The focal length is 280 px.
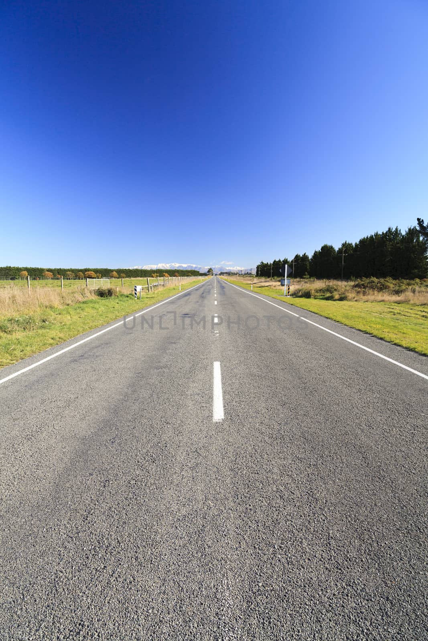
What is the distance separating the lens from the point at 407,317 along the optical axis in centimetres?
1351

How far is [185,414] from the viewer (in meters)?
3.90

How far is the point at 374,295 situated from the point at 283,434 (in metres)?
24.1

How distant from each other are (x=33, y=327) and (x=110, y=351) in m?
4.62

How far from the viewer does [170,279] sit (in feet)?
178

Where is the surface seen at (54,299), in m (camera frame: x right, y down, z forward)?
(-9.08, -1.20, 15.68)

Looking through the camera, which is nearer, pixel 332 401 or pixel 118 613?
pixel 118 613

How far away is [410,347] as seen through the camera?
24.8 feet

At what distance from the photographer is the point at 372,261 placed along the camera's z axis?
54.0 metres

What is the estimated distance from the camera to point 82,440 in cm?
332

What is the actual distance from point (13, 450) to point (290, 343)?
6596 millimetres

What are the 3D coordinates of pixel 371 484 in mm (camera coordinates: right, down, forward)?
(1458, 1526, 2555)

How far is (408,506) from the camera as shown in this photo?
2326 mm

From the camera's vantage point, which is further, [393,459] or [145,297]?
[145,297]

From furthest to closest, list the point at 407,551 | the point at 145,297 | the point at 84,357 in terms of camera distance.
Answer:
the point at 145,297 > the point at 84,357 > the point at 407,551

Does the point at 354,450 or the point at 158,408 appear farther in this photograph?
the point at 158,408

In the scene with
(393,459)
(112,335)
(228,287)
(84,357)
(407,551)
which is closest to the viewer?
(407,551)

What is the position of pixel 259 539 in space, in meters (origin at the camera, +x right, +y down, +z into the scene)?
(0.34, 1.61, 2.03)

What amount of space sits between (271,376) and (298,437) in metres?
2.03

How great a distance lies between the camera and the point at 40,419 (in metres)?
3.82

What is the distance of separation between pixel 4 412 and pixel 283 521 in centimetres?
408

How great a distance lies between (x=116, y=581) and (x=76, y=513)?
2.45ft

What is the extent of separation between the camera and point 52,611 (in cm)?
161
